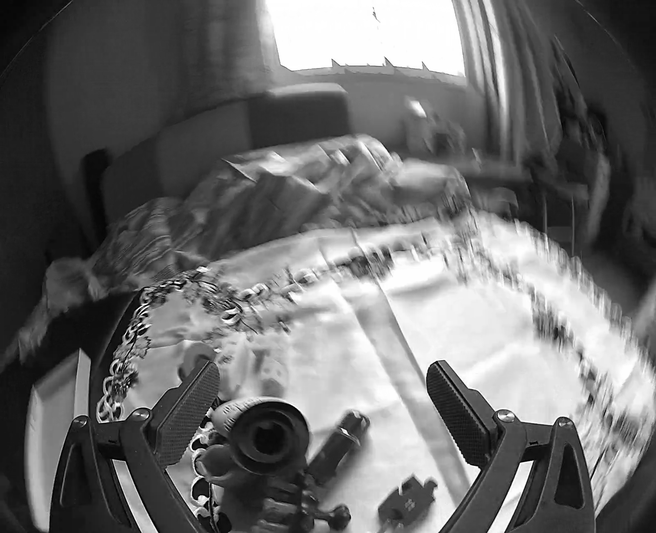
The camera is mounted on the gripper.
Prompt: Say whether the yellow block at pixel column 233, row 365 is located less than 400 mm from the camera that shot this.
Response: Yep.

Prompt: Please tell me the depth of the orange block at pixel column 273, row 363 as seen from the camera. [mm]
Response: 248 mm.

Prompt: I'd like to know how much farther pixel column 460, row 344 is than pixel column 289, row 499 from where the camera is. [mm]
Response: 129 mm.

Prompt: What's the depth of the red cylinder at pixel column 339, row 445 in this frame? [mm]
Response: 173 mm.

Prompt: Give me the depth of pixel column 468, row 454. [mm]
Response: 62 mm.

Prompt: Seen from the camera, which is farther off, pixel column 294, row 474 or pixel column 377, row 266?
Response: Pixel column 377, row 266.

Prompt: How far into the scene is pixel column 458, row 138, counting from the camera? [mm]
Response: 972 mm.

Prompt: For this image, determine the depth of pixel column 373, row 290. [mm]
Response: 338 mm.

